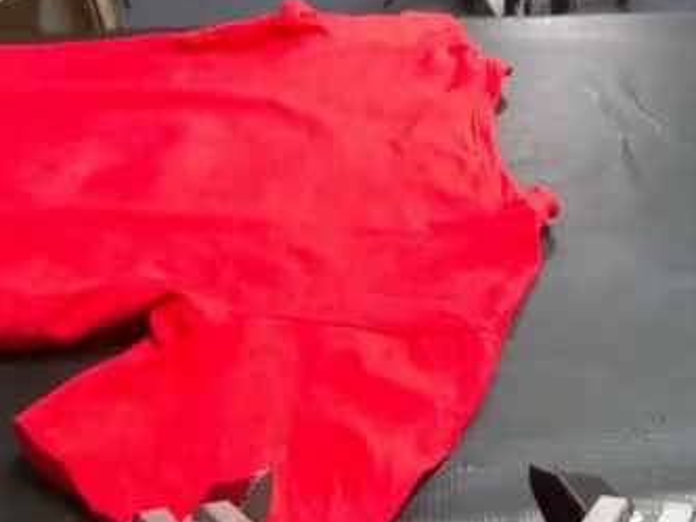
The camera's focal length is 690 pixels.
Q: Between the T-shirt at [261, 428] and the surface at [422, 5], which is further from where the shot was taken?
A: the surface at [422, 5]
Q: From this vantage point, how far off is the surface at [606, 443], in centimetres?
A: 25.4 cm
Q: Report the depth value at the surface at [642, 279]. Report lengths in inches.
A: 13.0 in
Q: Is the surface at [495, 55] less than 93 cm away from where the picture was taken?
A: yep
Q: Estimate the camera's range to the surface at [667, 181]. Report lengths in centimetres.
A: 40.0 cm
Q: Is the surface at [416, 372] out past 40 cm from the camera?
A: nope
